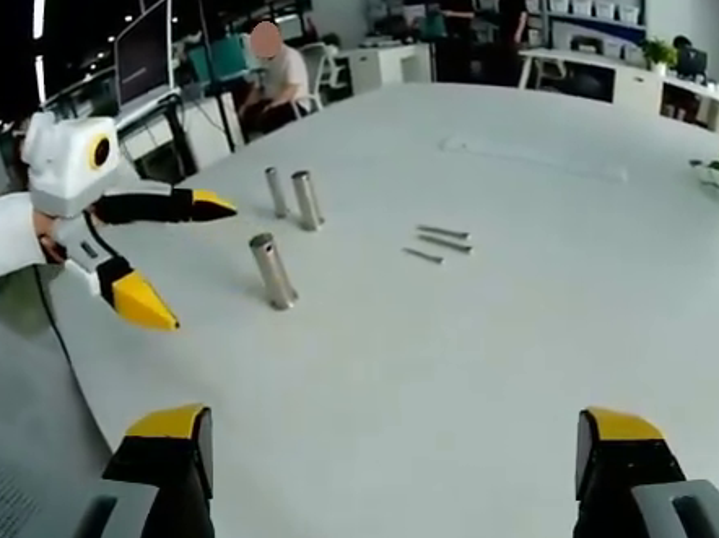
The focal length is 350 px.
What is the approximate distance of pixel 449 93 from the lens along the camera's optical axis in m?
0.858

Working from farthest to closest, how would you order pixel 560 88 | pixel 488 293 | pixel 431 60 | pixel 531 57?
pixel 431 60, pixel 560 88, pixel 531 57, pixel 488 293

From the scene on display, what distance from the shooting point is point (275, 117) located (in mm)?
2318

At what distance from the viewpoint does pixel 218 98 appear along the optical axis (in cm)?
172.6

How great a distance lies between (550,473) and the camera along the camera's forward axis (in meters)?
0.144

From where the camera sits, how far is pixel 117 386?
0.239 metres

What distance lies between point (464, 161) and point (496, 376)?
0.350 metres

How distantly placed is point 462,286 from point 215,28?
210.8cm

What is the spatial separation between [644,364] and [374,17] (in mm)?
5683

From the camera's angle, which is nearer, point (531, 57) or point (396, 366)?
point (396, 366)

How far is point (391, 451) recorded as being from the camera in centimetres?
17.8

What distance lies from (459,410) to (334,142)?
55.1 cm

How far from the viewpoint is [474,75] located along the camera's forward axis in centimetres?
348.3

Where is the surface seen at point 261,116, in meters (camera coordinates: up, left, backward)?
(1.120, 0.736, -2.307)

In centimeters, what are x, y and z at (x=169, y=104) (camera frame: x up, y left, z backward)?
(35.8, 42.3, -61.9)

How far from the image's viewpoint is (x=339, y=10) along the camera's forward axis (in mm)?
4299

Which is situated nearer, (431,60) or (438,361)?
(438,361)

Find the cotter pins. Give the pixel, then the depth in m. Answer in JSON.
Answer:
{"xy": [431, 239], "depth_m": 0.330}
